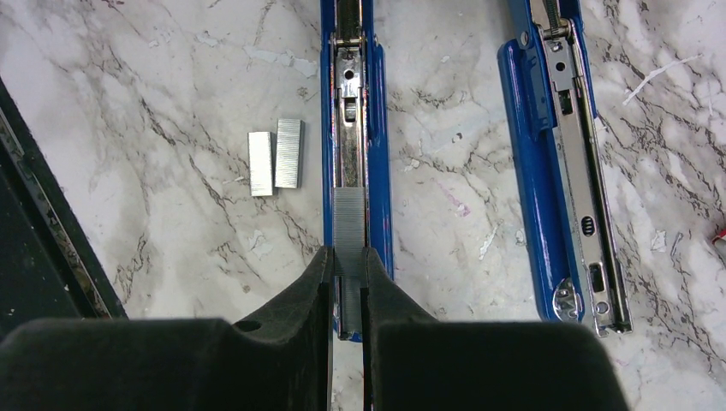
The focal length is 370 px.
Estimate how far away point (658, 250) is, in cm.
18.8
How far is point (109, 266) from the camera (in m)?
0.207
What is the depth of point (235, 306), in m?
0.204
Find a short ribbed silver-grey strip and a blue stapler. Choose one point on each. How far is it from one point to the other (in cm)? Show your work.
Short ribbed silver-grey strip: pixel (288, 150), depth ≈ 19.1 cm
Blue stapler: pixel (580, 295), depth ≈ 16.8 cm
Difference in the image plane ≈ 15.4 cm
Depth difference = 19.1 − 16.8 = 2.3 cm
Total distance = √(difference in the image plane² + depth difference²) = √(15.4² + 2.3²) = 15.6 cm
